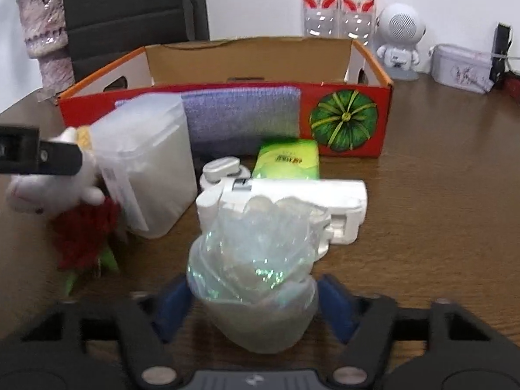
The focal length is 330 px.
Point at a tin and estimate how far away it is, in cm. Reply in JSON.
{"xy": [461, 68], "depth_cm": 43.5}
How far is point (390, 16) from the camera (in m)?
0.423
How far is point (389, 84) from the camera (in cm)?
24.1
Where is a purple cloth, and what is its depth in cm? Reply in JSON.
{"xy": [242, 116], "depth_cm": 22.8}
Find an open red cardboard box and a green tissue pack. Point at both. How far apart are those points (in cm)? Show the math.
Open red cardboard box: at (347, 120), depth: about 26.3 cm
Green tissue pack: at (290, 160), depth: about 24.8 cm
Offset in the image plane: about 6.4 cm
Depth offset = 26.3 - 24.8 = 1.5 cm
Straight-line distance = sqrt(offset in the image plane^2 + depth offset^2) = sqrt(6.4^2 + 1.5^2) = 6.6 cm
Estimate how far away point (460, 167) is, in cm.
26.4
